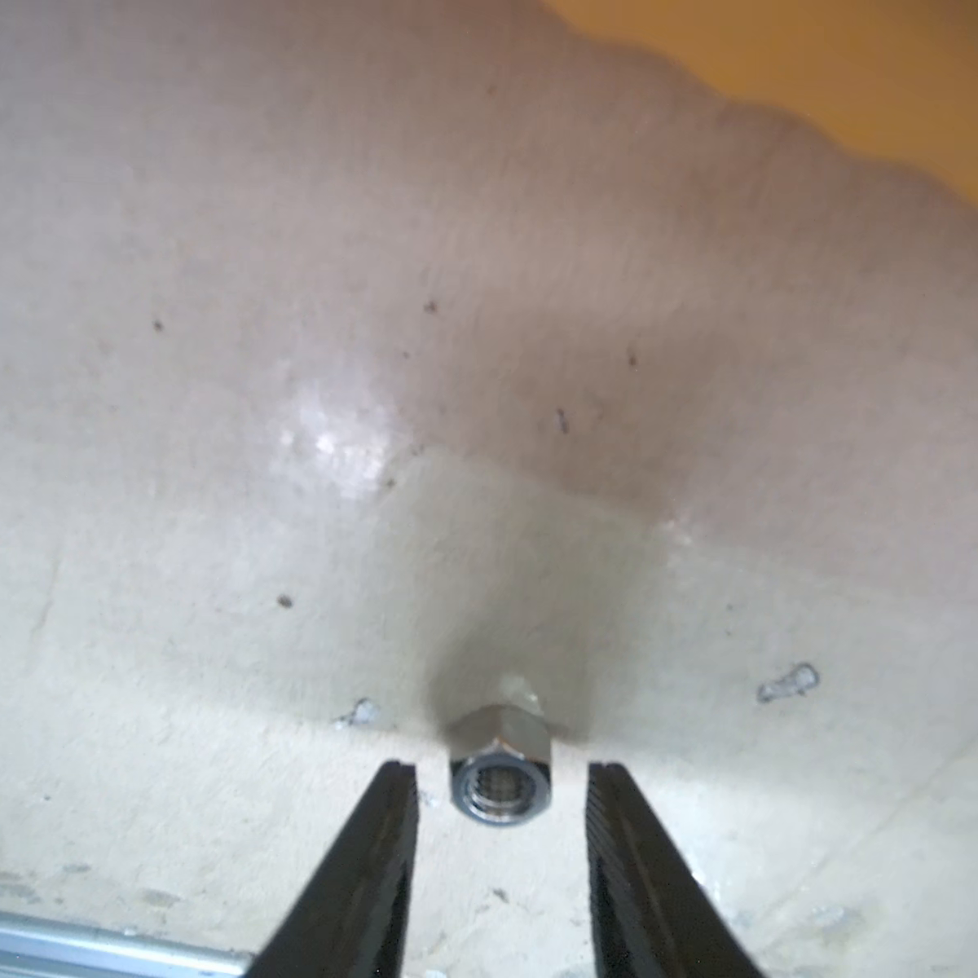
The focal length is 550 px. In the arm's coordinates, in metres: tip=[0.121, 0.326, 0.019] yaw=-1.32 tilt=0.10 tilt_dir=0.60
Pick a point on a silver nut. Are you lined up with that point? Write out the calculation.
Silver nut: pixel (503, 748)
Where the gripper would land: (505, 774)
Gap right in the image ≈ -0.001 m
Gap up in the image ≈ 0.005 m
Image right, in the arm's axes = (cos(yaw), sin(yaw)) = (cos(-1.32), sin(-1.32)) = (0.248, -0.969)
Image up, in the arm's axes = (-sin(yaw), cos(yaw)) = (0.969, 0.248)
Move = gap right * image right + gap up * image up = -0.001 * (0.248, -0.969) + 0.005 * (0.969, 0.248) = (0.005, 0.002) m
New position = tip + move = (0.121, 0.326) + (0.005, 0.002) = (0.126, 0.328) m
Distance to move = sqrt(0.005^2 + 0.002^2) = 0.005 m
Lined up (within 0.02 m)? 0.005 < 0.02, so yes
